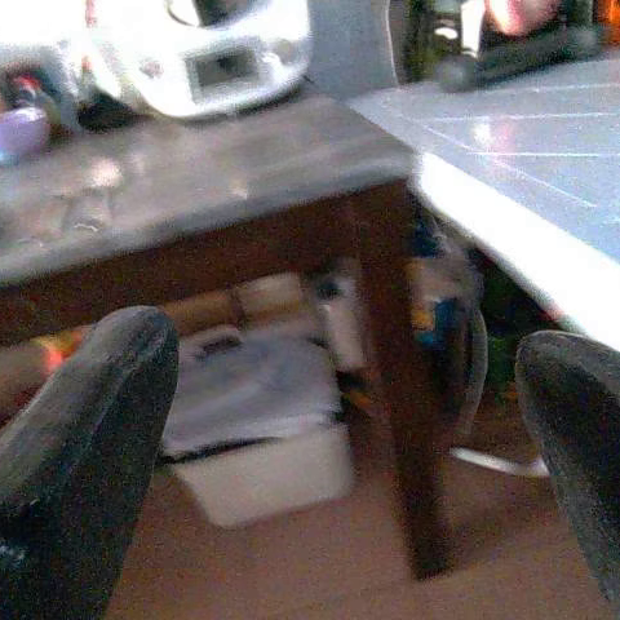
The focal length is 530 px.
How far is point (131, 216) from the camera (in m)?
0.49
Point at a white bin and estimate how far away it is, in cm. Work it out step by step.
Pixel: (262, 454)
Edges: (194, 498), (352, 459)
Size in the image = sqrt((352 - 194)**2 + (498 - 459)**2) = 163 px
Real size ~ 31.3 cm
Depth = focal length * real size / size in the image = 530 * 31.3 / 163 = 101.8 cm
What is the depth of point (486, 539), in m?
0.92
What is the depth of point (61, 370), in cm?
7.7
